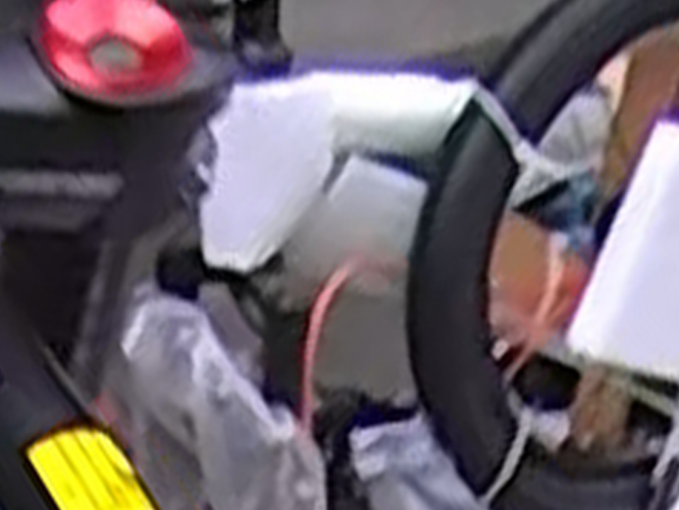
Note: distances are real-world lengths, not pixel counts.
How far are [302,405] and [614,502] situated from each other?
0.992 feet

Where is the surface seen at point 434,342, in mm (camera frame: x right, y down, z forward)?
(62, 58, 1503)

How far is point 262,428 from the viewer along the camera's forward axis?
4.633 ft

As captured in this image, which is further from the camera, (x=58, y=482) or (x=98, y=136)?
(x=98, y=136)

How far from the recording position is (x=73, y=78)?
1.496ft

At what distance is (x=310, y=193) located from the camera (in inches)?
55.32

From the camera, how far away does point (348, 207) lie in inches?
56.07

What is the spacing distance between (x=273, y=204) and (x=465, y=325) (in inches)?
6.94

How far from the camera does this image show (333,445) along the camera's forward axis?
1.49 m

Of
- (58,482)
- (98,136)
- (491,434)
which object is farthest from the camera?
(491,434)

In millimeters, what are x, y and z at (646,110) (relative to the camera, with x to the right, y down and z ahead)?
(197, -93, 1503)

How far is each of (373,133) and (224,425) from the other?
0.667 feet

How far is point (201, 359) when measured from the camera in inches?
54.69

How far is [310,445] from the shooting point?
1431mm

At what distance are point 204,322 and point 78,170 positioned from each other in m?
0.95

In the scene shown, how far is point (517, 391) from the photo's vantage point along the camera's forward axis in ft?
5.19

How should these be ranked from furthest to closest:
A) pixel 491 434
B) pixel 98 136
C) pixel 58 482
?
pixel 491 434, pixel 98 136, pixel 58 482

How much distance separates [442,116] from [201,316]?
7.79 inches

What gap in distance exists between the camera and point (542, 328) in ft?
5.10

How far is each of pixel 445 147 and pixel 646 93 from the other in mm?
142

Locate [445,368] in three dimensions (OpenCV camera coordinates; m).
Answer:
(0.070, 0.075, 1.514)

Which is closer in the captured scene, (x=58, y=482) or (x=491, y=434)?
(x=58, y=482)
